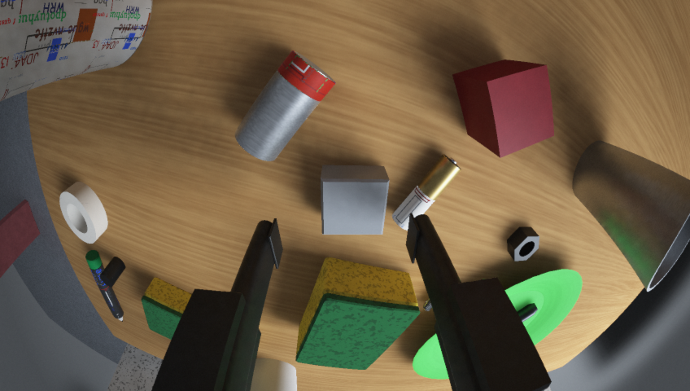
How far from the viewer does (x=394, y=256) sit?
0.184 metres

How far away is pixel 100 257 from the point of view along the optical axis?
190 millimetres

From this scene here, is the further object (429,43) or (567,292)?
(567,292)

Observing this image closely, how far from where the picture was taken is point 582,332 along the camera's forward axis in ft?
1.156

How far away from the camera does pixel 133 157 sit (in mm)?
139

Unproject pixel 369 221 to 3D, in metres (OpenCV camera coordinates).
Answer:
(0.013, 0.015, 0.144)

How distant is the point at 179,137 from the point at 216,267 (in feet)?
0.360

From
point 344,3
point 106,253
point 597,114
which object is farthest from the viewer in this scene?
point 106,253

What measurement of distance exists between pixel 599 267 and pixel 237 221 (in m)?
0.442

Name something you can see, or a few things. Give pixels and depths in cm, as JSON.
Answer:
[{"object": "nut", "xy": [519, 240], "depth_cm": 17.0}, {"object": "sponge", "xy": [355, 314], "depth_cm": 15.6}, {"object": "cube", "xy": [506, 104], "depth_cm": 9.4}, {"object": "cup", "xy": [617, 205], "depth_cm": 10.3}, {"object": "battery", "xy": [427, 191], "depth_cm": 14.3}, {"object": "block", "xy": [353, 199], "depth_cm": 13.6}]

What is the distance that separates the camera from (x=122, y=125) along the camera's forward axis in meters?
0.127

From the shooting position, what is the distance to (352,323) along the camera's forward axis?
0.531ft

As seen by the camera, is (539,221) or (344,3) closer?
(344,3)

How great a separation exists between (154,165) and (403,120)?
0.165 metres

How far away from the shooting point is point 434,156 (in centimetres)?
14.6

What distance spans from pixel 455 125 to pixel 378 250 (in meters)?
0.100

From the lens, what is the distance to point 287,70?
0.327ft

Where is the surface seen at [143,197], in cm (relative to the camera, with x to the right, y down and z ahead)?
(-15.3, 0.2, 15.5)
